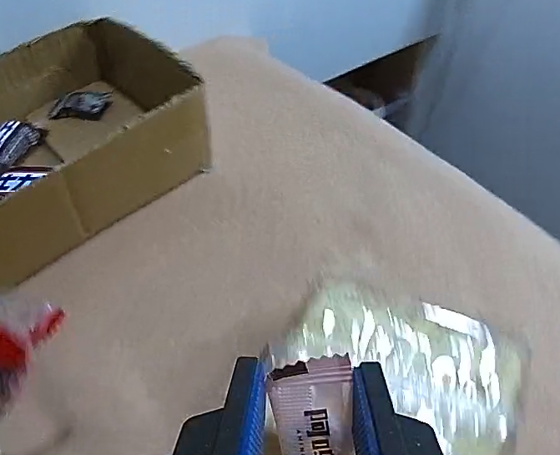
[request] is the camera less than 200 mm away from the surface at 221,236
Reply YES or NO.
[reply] NO
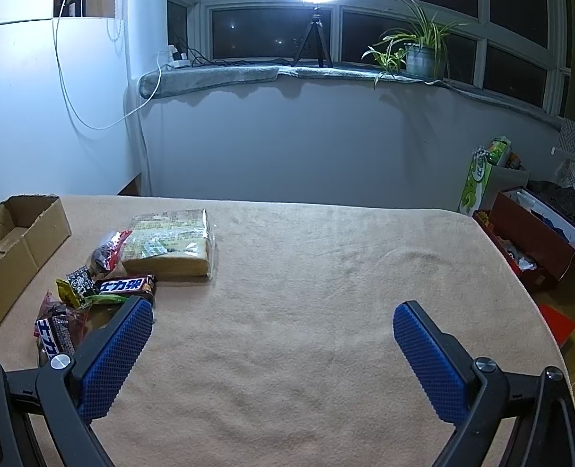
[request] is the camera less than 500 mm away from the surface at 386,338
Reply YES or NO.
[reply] YES
